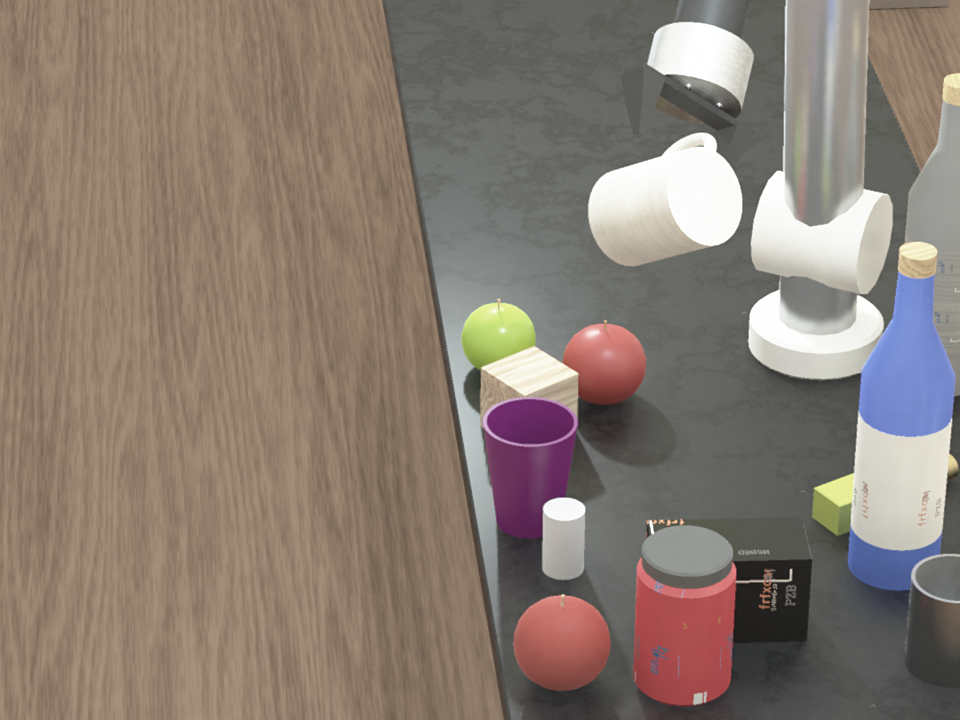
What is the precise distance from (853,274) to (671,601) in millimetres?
541

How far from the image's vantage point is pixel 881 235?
3.12 meters

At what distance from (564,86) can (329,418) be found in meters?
0.82

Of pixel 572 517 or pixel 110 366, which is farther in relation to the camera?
pixel 110 366

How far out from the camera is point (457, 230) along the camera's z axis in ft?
11.09

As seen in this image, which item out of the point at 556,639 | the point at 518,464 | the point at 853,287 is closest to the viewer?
the point at 556,639

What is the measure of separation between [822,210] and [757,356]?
168 millimetres

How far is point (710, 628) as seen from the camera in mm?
2656

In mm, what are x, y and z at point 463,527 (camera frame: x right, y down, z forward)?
(-20, 202, 4119)

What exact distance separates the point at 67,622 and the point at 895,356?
4.851ft

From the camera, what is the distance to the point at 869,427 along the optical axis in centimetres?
277.8

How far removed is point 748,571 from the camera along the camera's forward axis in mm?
2736

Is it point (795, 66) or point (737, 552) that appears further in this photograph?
point (795, 66)

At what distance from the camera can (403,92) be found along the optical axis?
11.977 ft

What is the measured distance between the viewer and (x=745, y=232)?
3381mm

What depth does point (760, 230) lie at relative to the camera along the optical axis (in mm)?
3097

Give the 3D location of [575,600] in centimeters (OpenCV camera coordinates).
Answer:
(7.6, 19.1, 270.1)
